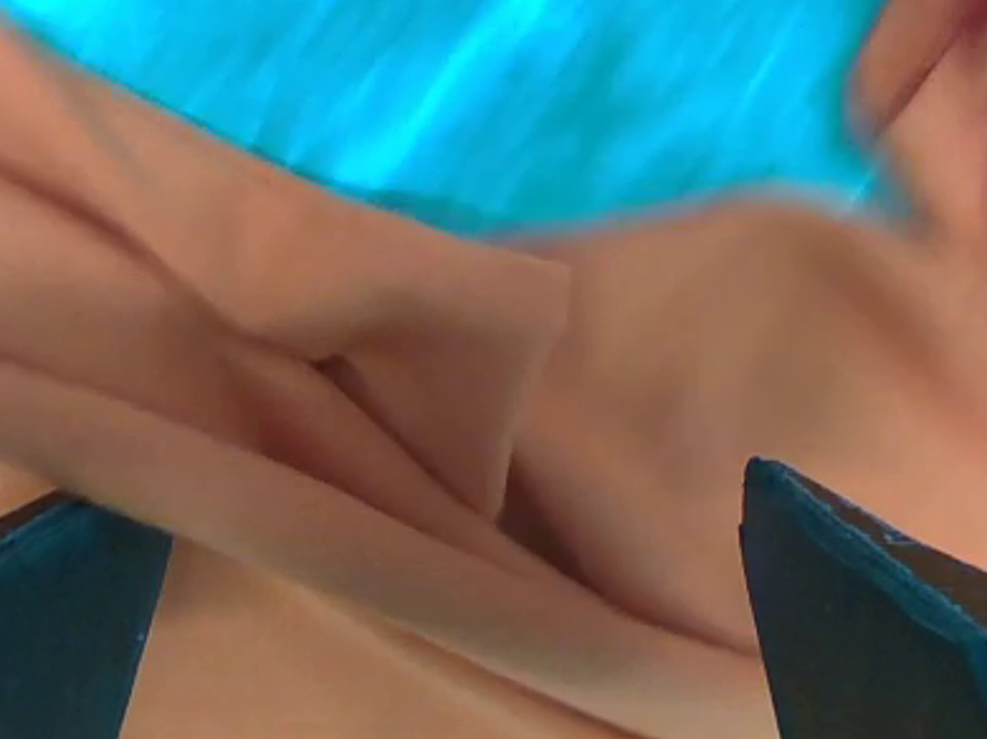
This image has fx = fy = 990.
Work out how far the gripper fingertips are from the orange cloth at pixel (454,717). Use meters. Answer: The orange cloth at pixel (454,717) is 0.058 meters away.
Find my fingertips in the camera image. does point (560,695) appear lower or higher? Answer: In the camera image, point (560,695) appears lower than the fingertips.
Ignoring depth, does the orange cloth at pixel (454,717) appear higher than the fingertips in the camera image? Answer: No.
